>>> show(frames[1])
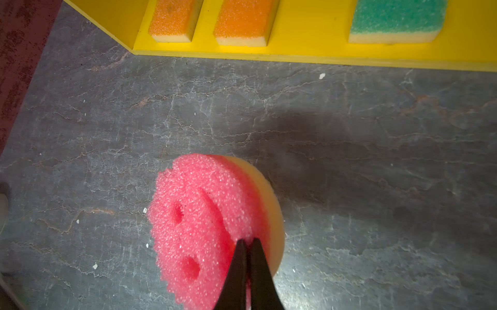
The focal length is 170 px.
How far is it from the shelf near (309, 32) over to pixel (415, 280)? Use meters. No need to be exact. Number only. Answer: 0.25
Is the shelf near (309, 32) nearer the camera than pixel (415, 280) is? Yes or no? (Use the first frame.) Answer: no
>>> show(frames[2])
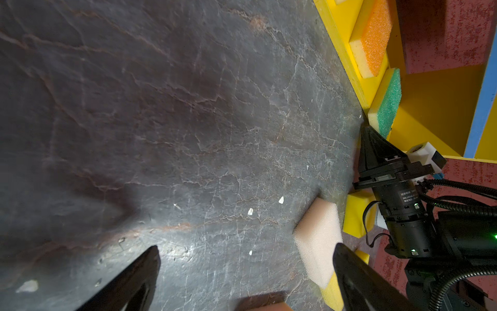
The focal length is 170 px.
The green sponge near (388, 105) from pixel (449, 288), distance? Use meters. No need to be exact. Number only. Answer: 0.27
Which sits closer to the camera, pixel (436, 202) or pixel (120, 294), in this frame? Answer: pixel (120, 294)
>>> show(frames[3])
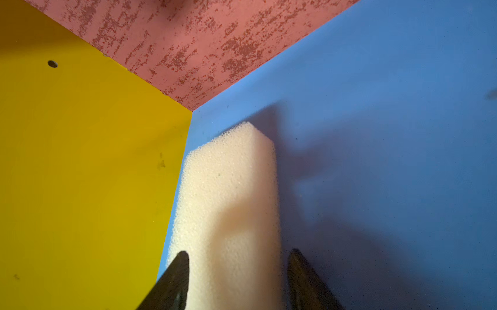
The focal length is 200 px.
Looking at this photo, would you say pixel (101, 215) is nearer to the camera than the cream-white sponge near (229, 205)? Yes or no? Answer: no
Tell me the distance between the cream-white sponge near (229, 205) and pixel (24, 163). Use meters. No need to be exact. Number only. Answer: 0.14
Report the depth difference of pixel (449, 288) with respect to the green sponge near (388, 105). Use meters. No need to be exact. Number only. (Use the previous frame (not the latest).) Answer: -0.10
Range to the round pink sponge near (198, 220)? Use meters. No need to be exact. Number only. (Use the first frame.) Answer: 0.11
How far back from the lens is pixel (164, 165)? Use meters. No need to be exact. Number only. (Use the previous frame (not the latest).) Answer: 0.12
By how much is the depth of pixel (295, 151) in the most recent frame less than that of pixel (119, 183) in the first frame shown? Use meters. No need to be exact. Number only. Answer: 0.15
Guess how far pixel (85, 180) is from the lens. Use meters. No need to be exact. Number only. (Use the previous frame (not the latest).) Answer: 0.09
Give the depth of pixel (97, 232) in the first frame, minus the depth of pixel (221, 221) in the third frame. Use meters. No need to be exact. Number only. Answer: 0.16
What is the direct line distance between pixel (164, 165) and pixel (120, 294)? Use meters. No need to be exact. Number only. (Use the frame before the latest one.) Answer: 0.07
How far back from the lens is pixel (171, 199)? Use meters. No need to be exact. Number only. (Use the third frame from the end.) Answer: 0.13
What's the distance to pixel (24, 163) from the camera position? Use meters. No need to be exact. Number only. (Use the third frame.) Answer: 0.12
